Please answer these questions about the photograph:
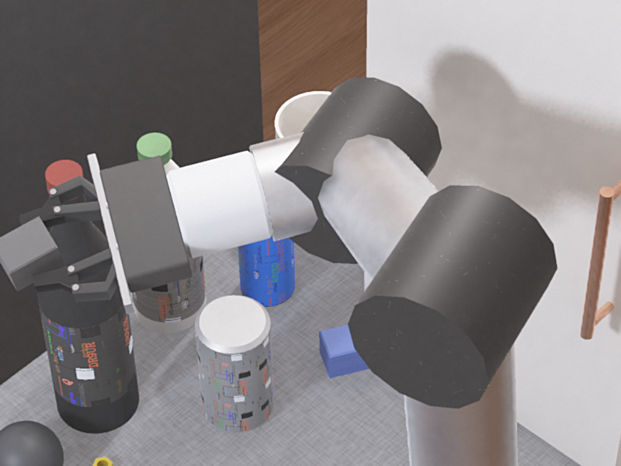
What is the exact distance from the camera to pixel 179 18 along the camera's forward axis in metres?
2.363

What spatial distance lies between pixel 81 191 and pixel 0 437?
34.1 centimetres

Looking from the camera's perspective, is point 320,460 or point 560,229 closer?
point 560,229

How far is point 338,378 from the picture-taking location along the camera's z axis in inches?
72.48

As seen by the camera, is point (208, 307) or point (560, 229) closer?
point (560, 229)

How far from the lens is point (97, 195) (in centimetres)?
146.3

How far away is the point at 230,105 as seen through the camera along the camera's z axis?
2543 mm

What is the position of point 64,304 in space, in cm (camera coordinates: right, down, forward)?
(-20.7, 6.0, 166.9)

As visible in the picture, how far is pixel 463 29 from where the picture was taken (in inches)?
60.15

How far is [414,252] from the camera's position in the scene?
1.211 meters

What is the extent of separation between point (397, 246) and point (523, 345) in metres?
0.511

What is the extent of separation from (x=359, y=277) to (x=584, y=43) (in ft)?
1.771

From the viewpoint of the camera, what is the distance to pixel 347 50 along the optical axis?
3.422 m

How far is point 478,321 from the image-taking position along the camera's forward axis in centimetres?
118.2

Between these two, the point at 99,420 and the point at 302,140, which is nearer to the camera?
the point at 302,140

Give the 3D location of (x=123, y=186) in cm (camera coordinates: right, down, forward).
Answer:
(-13.7, -3.4, 145.8)

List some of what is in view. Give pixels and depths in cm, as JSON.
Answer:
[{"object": "bottle", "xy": [87, 332], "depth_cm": 169.6}, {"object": "can", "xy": [235, 363], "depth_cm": 172.2}]

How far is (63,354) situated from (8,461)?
0.103 m
